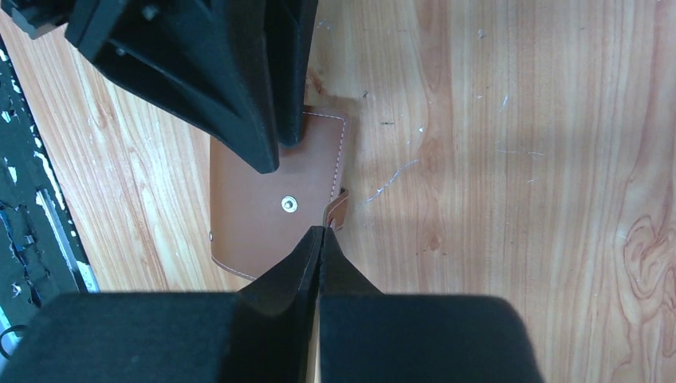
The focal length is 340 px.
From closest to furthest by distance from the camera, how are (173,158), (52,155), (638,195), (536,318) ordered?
(638,195) → (536,318) → (173,158) → (52,155)

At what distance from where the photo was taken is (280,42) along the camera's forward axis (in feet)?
0.42

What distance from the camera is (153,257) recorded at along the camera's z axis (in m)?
0.25

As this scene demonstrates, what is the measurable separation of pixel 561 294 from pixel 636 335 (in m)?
0.04

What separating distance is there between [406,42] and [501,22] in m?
0.04

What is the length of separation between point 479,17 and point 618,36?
0.186 ft

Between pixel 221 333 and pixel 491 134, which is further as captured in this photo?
pixel 491 134

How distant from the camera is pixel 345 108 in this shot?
181mm

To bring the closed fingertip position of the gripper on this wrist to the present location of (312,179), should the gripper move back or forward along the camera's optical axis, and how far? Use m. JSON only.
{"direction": "forward", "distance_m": 0.024}

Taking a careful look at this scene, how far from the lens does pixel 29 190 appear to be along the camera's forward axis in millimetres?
259

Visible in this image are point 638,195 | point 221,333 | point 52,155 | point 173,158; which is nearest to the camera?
point 221,333

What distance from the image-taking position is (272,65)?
5.40 inches

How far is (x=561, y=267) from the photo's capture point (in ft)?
0.59

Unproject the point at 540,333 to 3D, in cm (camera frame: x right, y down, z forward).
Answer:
(11.8, 8.3, 19.5)

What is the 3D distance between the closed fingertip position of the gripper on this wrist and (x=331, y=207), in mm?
22

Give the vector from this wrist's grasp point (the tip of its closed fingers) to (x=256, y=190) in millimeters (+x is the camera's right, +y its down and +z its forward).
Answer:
(-36, -19, 33)

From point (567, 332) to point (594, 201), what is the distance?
0.08m

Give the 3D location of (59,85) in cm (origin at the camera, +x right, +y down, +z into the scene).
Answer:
(-17.9, -6.8, 22.1)

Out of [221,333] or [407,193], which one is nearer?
[221,333]

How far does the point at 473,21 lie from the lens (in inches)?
6.08

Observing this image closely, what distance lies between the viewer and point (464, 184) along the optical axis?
0.585 ft

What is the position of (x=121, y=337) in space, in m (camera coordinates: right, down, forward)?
(-0.019, 0.014, 0.031)

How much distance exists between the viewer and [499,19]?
152 mm

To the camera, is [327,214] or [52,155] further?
[52,155]

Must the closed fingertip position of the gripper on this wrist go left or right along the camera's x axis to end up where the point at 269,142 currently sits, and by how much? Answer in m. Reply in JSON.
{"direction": "left", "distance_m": 0.020}

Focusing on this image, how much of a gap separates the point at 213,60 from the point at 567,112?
0.504 ft

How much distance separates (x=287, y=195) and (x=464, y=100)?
0.10 m
